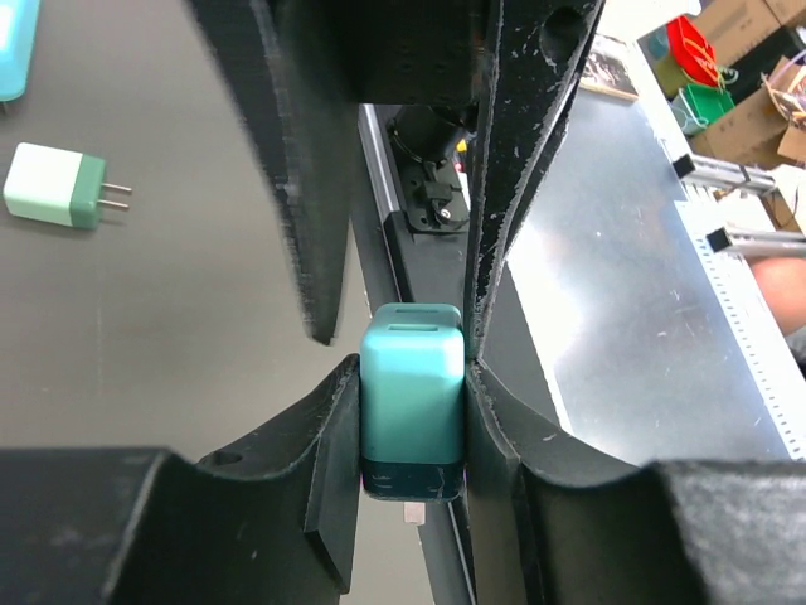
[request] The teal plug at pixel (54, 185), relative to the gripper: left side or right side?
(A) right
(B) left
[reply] (B) left
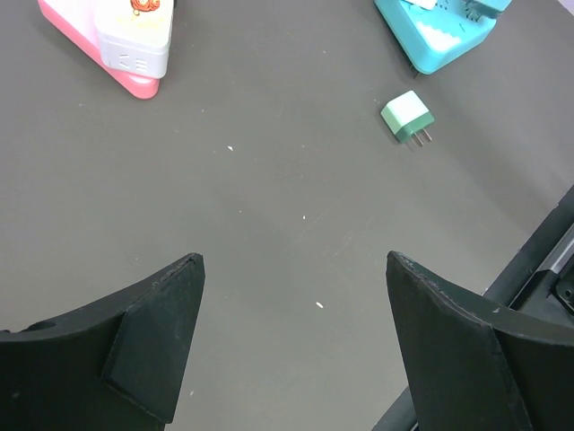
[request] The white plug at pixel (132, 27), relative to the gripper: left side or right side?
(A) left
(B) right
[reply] (A) left
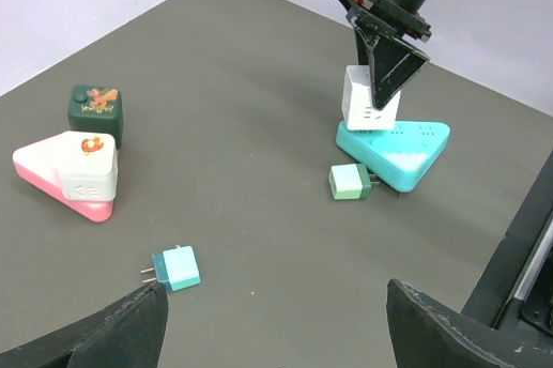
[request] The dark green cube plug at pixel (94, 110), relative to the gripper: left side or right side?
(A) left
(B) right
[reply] (A) left
